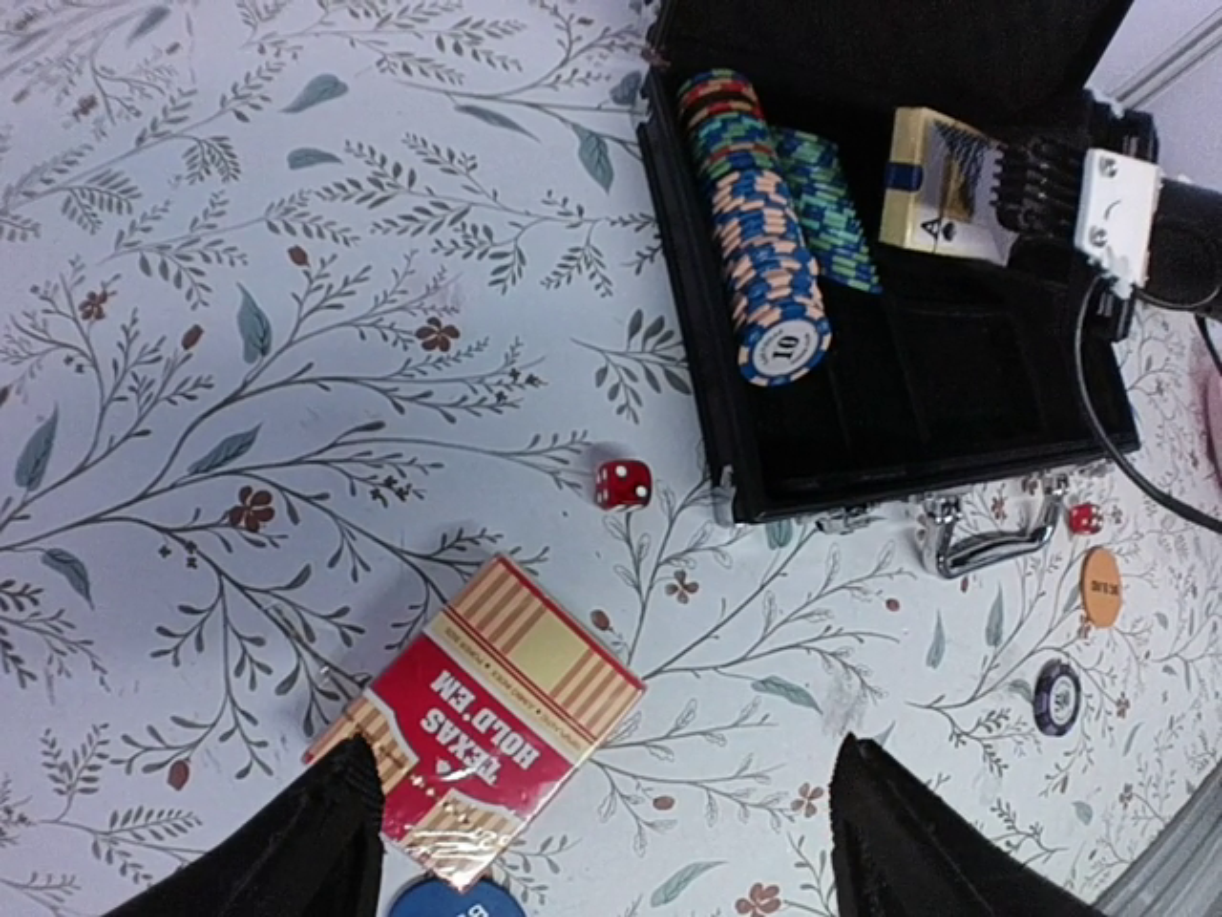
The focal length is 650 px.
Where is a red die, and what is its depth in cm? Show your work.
Position in the image: (625, 482)
Opposite edges: (596, 485), (652, 485)
Apparent size = 652 - 596 = 56 px
Real size ≈ 1.9 cm
Depth = focal length × real size / apparent size = 650 × 1.9 / 56 = 22.1 cm
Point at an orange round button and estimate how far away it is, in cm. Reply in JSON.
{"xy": [1100, 572], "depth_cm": 30.8}
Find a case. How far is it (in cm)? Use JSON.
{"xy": [940, 390], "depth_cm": 28.9}
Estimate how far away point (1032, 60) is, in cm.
29.5
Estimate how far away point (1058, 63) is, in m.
0.298
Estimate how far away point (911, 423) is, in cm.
25.9
